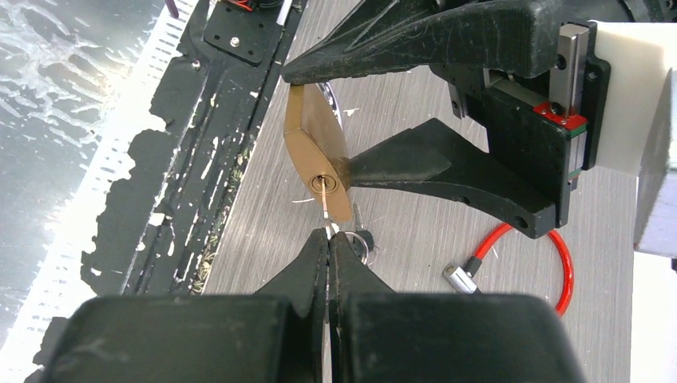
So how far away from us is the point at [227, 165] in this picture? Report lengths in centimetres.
Roughly 38.4 centimetres.

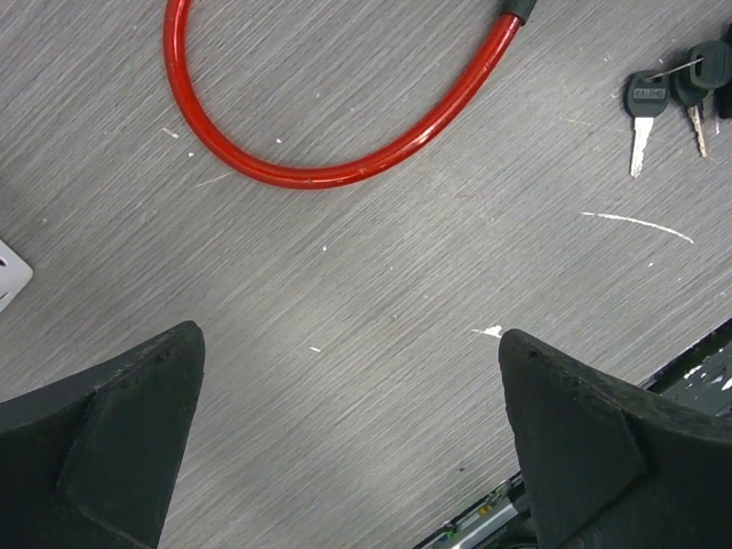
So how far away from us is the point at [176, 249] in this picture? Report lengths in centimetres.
Roughly 31.9 centimetres.

